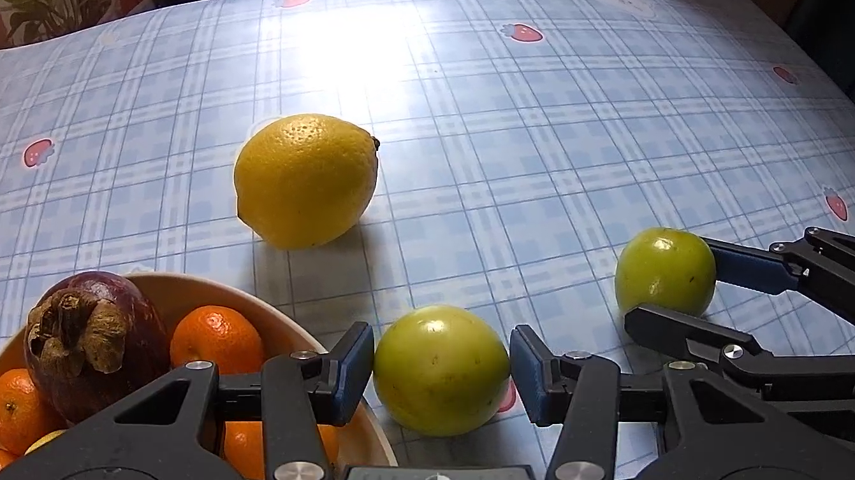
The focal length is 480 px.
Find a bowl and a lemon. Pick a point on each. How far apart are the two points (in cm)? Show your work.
Bowl: pixel (174, 294), depth ≈ 16.4 cm
Lemon: pixel (305, 176), depth ≈ 17.5 cm
Difference in the image plane ≈ 7.0 cm
Depth difference = 17.5 - 16.4 = 1.1 cm
Total distance = sqrt(difference in the image plane^2 + depth difference^2) = sqrt(7.0^2 + 1.1^2) = 7.1 cm
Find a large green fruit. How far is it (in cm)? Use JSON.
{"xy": [440, 363], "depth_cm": 13.8}
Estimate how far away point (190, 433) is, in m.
0.07
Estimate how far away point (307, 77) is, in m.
0.28
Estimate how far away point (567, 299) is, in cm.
20.7
